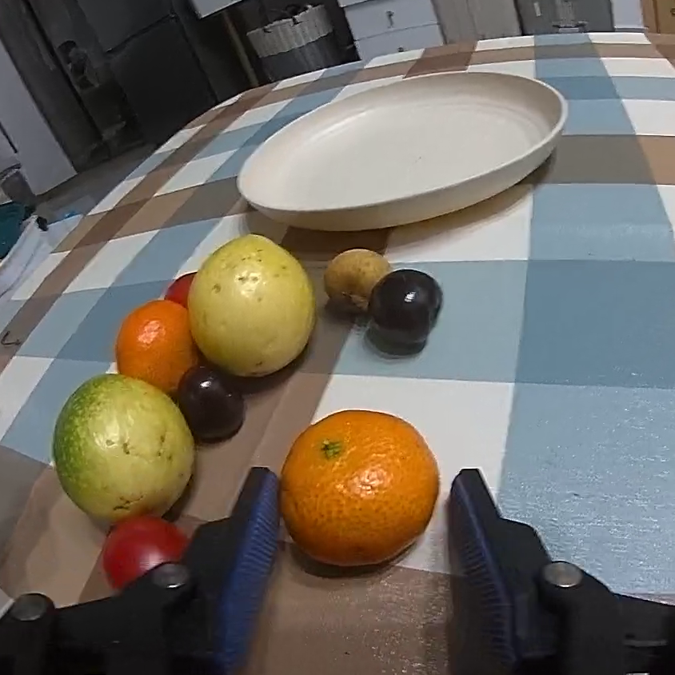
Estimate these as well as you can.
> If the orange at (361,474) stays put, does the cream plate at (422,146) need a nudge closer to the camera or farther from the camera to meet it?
closer
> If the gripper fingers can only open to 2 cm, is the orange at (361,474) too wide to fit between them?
yes
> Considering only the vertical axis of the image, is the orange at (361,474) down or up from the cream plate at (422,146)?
down
